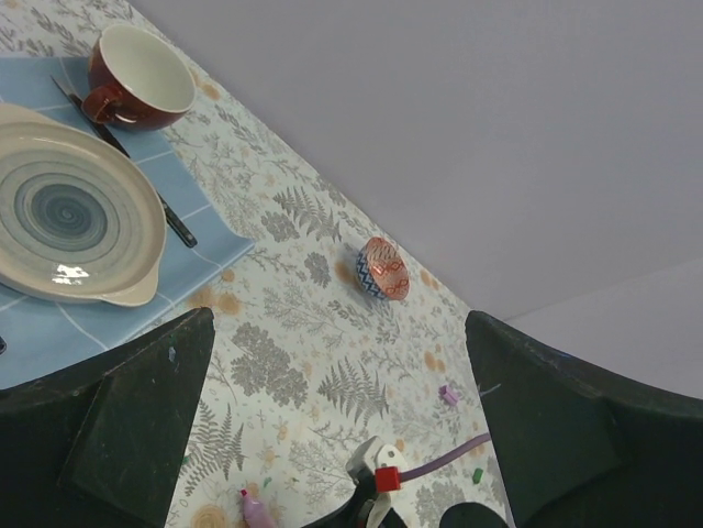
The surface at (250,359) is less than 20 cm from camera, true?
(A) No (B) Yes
A

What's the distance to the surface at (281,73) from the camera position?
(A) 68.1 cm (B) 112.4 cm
A

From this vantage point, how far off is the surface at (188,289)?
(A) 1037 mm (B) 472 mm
B

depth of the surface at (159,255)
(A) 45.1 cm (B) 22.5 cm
A

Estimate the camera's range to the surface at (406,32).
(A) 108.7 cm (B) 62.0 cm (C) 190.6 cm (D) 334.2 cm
B

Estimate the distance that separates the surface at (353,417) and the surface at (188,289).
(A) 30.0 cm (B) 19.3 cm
A

